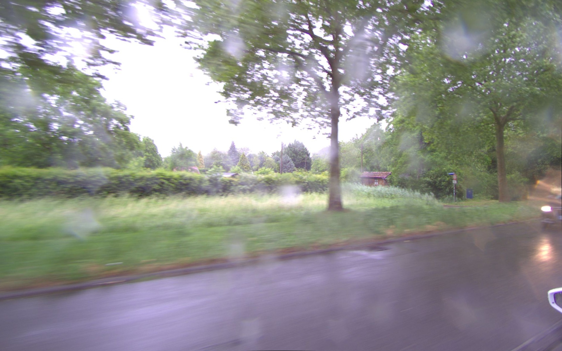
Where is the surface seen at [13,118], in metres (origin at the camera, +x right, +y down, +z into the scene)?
(-20.47, -4.31, 21.89)

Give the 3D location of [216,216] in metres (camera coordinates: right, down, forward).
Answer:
(-3.56, 1.98, 15.35)

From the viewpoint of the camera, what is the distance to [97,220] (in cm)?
1347

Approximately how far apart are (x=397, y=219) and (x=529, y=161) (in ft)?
174

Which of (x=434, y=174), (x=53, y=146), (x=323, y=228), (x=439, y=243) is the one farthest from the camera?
(x=434, y=174)

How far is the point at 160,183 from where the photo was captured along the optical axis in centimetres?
2077

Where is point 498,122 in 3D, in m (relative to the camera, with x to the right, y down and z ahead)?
(14.36, -3.56, 19.20)

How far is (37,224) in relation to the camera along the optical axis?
39.1 ft

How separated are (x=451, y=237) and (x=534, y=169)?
50.0 meters

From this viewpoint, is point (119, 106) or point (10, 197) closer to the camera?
point (10, 197)

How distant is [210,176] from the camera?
78.5 feet

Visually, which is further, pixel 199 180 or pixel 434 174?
pixel 434 174

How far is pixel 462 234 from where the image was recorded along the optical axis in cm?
908

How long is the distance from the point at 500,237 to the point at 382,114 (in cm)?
893

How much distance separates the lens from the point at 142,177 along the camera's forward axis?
20212 millimetres

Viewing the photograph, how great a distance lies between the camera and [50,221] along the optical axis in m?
12.5

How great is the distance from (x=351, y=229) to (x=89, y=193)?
1785 centimetres

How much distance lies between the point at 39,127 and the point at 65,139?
1537 millimetres

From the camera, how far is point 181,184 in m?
21.7

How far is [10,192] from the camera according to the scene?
54.4 feet

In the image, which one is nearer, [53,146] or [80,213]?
[80,213]

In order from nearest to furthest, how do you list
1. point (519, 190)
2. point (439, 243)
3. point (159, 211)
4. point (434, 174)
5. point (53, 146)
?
point (439, 243) → point (159, 211) → point (53, 146) → point (434, 174) → point (519, 190)

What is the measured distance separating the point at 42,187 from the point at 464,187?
38.2 meters
